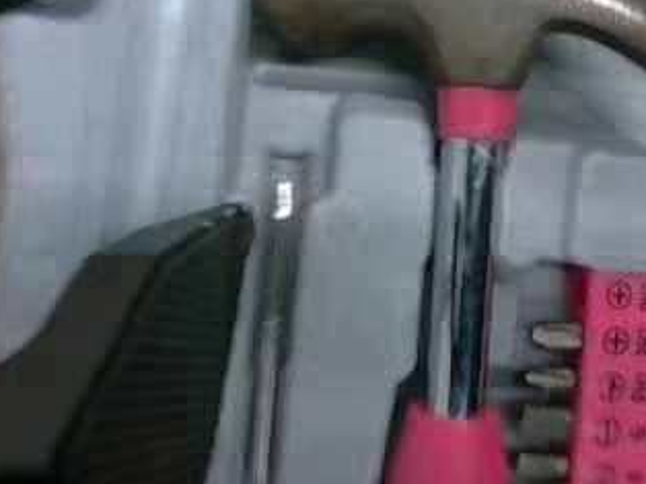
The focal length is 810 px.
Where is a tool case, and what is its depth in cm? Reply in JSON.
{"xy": [142, 99], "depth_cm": 12.5}
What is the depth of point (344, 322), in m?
0.13
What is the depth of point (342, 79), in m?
0.14
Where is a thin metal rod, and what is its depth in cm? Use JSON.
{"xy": [472, 165], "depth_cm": 13.4}
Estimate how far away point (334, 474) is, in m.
0.13
